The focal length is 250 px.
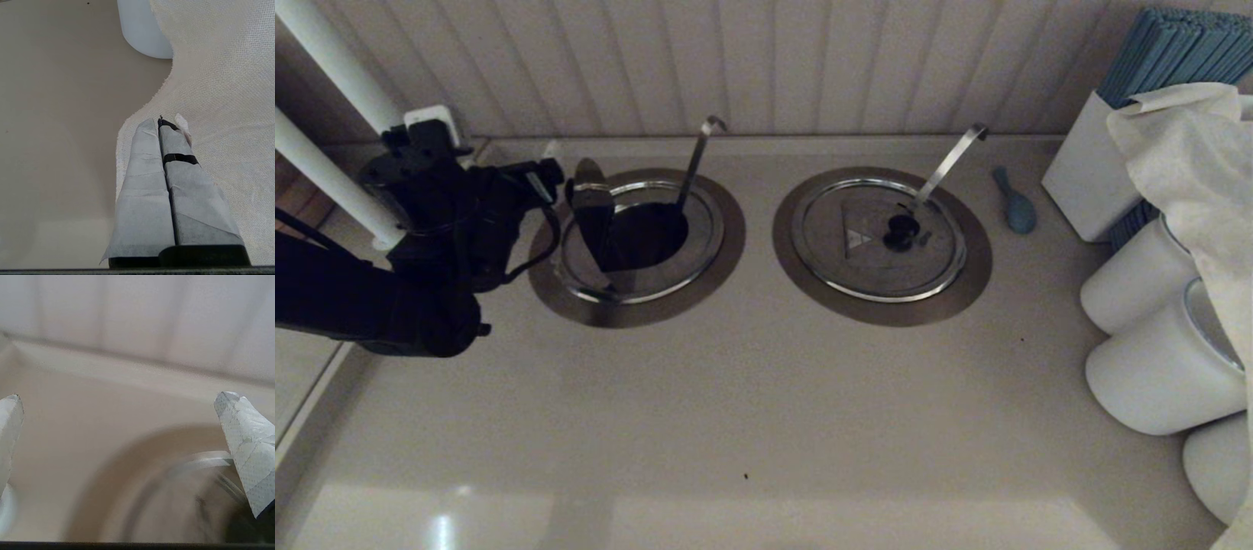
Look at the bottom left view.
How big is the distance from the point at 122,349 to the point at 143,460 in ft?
0.534

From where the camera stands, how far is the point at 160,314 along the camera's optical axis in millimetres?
299

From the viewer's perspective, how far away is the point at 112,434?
26.6cm

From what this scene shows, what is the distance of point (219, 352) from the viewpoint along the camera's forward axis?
32.3 centimetres

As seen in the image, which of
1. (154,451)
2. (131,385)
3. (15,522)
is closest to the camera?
(15,522)

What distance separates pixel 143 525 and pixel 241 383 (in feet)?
0.728

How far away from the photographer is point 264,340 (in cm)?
30.6

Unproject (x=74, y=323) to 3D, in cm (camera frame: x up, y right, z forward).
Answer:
(11.8, -8.2, 31.9)

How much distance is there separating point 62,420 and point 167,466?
0.122m

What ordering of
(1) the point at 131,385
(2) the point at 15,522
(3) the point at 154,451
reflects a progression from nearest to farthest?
(2) the point at 15,522, (3) the point at 154,451, (1) the point at 131,385

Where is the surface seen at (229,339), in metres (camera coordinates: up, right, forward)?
(0.086, 0.106, 0.310)

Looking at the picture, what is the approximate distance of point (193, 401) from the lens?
324 millimetres

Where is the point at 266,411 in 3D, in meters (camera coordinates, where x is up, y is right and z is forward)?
(0.001, 0.155, 0.330)

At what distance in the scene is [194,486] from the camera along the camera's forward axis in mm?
232

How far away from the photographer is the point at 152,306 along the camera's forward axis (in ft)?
0.966

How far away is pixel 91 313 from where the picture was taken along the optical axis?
12.14 inches

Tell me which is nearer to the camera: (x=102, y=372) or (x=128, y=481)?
(x=128, y=481)

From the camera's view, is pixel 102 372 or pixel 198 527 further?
pixel 102 372

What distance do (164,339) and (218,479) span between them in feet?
0.578

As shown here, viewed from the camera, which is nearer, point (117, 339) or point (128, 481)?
point (128, 481)

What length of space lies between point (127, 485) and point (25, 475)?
3.70 inches

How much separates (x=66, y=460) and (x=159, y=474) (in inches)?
3.51

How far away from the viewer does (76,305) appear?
30.3 cm
